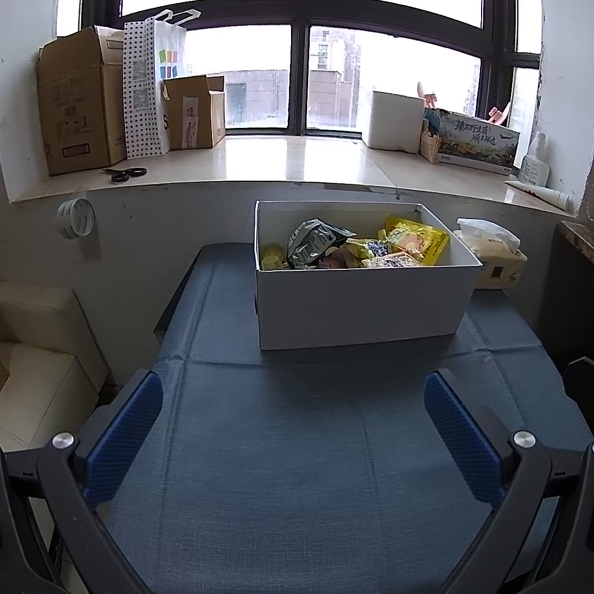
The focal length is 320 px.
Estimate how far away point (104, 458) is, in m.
0.064
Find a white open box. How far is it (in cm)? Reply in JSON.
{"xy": [361, 306], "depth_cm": 37.3}
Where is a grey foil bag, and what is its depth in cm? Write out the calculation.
Position in the image: (313, 241)
Opposite edges: (286, 260), (333, 226)
Size in pixels = sqrt((333 - 286)^2 + (260 - 226)^2) = 58 px
Actual size: about 8.7 cm
Distance = focal length * actual size / size in pixels = 320 * 8.7 / 58 = 48.0 cm
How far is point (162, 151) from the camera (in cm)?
76.5
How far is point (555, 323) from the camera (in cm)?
78.7
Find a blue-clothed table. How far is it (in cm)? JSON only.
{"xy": [291, 464], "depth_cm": 27.3}
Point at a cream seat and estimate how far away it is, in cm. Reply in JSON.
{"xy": [27, 336], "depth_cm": 65.3}
